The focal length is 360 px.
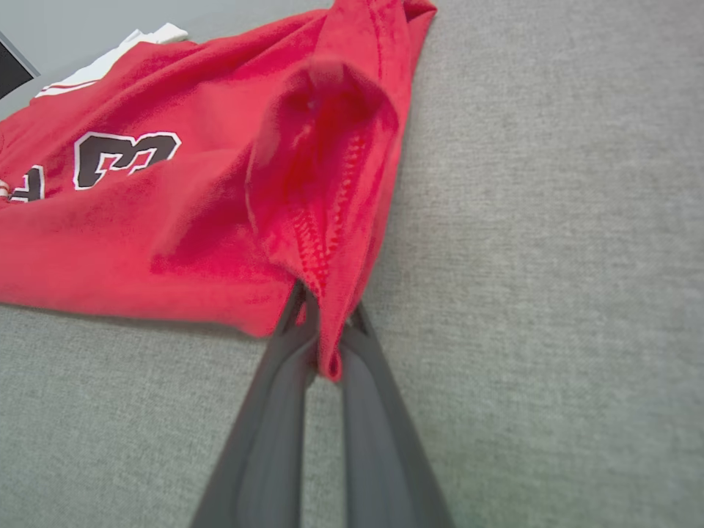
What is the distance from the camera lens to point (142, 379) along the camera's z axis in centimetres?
13.8

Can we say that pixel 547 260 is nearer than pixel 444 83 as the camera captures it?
Yes

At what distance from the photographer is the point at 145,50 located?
0.264 metres

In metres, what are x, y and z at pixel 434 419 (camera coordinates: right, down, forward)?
(0.024, 0.045, 0.106)

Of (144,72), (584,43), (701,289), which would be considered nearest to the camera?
(701,289)

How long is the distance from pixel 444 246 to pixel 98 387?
151mm

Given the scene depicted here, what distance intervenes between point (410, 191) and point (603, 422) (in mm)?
95

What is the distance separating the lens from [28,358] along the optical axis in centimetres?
16.0

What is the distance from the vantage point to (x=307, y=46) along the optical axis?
207 millimetres

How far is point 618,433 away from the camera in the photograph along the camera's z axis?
0.308 feet

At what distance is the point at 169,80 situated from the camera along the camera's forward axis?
8.74 inches

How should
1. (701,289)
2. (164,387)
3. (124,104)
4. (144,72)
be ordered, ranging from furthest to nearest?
(144,72) > (124,104) > (164,387) > (701,289)

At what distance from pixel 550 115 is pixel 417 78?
0.223ft

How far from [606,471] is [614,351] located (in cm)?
3.1

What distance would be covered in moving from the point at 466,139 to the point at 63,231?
0.204 m

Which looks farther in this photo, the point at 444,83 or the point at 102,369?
the point at 444,83

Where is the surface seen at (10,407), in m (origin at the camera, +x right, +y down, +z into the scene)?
(-0.157, 0.066, 0.149)

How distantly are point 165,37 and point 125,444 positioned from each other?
34.8cm

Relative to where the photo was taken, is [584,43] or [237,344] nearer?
[237,344]

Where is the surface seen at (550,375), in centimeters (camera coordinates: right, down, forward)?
(5.5, 3.1, 10.4)

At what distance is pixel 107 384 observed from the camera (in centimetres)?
14.2

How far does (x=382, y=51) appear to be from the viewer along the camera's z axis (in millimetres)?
175

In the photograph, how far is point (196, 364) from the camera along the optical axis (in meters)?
0.134
